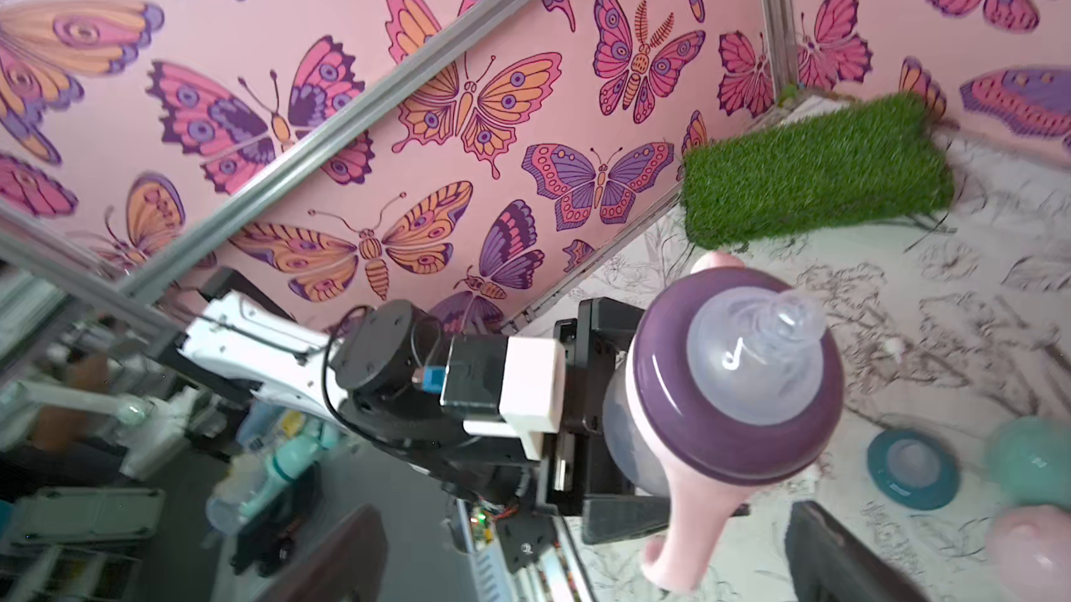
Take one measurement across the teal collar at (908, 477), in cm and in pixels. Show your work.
Physical size ≈ 6.4 cm
Opposite edges: (896, 502), (929, 436)
Apparent size = √((929 − 896)² + (502 − 436)²) = 74 px
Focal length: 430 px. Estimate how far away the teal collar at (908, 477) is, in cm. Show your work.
Depth = focal length × physical size / apparent size = 430 × 6.4 / 74 = 37.2 cm
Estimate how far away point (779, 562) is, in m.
0.41
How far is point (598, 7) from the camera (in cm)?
63.0
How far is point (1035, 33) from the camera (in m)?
0.48
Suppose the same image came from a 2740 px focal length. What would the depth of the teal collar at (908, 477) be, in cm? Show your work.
Depth = focal length × physical size / apparent size = 2740 × 6.4 / 74 = 237.0 cm
